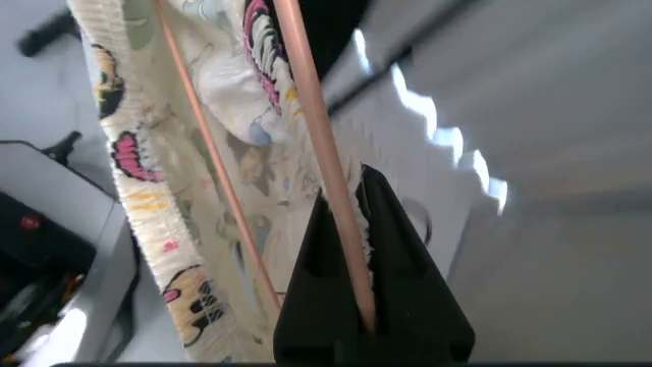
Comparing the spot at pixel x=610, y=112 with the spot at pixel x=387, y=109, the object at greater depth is the spot at pixel x=387, y=109.
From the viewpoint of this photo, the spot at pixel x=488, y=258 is 135 cm away.
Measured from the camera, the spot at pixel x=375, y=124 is 141 cm away.
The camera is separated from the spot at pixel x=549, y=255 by 118 cm.
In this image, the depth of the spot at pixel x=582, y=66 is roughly 104 cm.
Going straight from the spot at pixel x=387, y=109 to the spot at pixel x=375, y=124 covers 10 cm.
